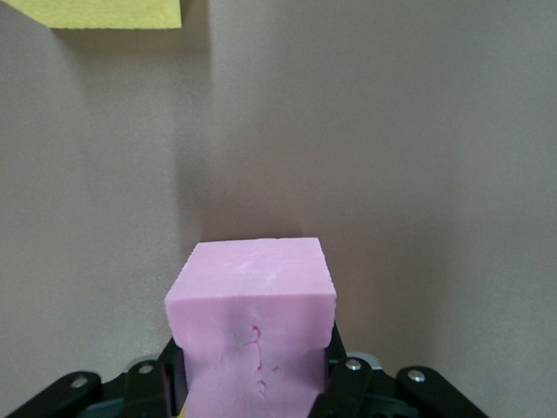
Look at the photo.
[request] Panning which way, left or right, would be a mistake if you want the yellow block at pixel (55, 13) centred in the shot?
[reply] Right.
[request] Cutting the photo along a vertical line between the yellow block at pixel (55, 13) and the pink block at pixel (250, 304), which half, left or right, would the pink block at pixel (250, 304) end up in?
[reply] Right.
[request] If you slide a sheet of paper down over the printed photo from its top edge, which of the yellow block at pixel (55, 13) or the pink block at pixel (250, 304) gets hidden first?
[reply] The yellow block.
